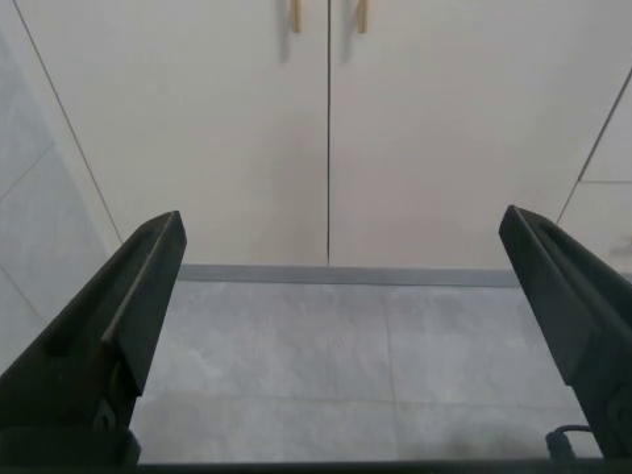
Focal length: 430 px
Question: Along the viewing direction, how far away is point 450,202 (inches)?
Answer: 30.3in

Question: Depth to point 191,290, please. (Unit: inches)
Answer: 39.0in

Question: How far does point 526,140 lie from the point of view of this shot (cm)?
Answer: 67.7cm

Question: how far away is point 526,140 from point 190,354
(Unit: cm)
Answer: 74.1cm

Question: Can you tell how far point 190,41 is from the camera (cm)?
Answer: 57.4cm

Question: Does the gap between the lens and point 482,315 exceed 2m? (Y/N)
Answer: N

